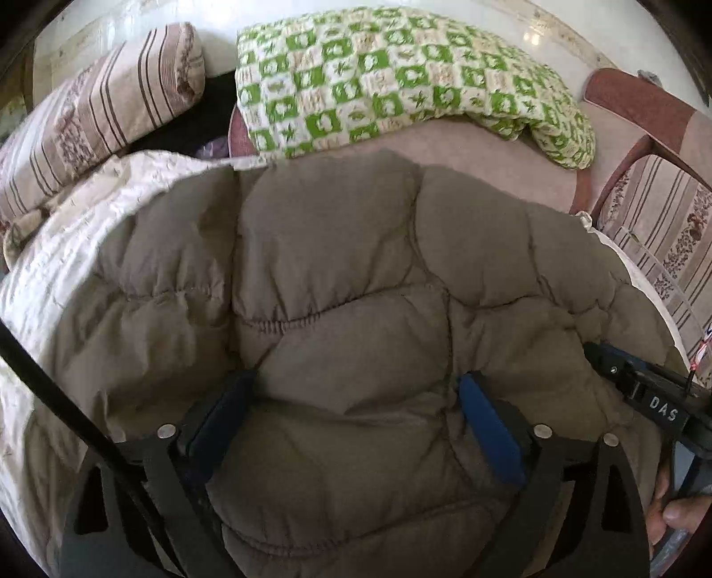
Depth check: which is nearer the camera, pixel (x=196, y=277) or pixel (x=486, y=88)? Answer: pixel (x=196, y=277)
Can you tell if pixel (x=415, y=236) is more than 0.088 meters away from the camera? Reply YES or NO. Answer: YES
From where this photo was taken, how far away is the green-and-cream checked quilted blanket seen at (x=401, y=85)? Answer: 0.285 meters
Would the taupe-brown quilted puffer jacket seen at (x=338, y=285) be more than 0.05 meters from the camera in this shot? Reply YES or NO. Answer: YES
Is pixel (x=436, y=355) nearer to the camera than pixel (x=545, y=180), or the other way round? Answer: pixel (x=436, y=355)
What's the range from the camera to pixel (x=346, y=382)? Answer: 0.094 meters
distance from pixel (x=415, y=236) to the taupe-brown quilted puffer jacket seen at (x=338, y=285)? Answer: 0.045 meters
